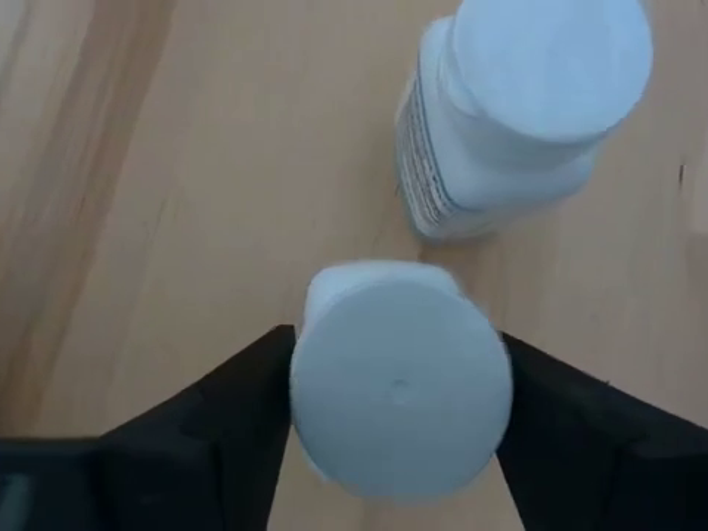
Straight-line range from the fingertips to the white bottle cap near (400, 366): 27 mm.
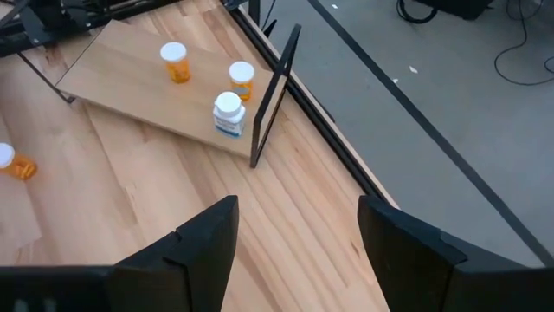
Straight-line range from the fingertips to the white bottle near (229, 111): 359 mm.
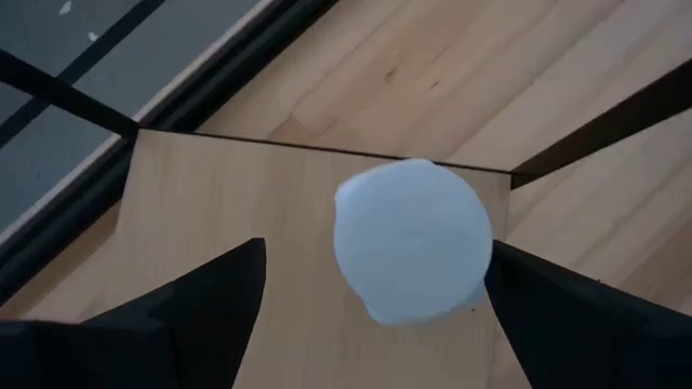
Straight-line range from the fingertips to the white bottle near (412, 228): 30 mm.
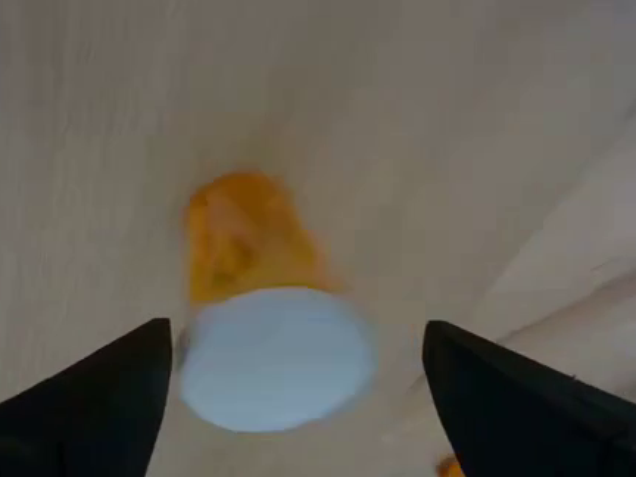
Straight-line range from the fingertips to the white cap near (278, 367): 8 mm.
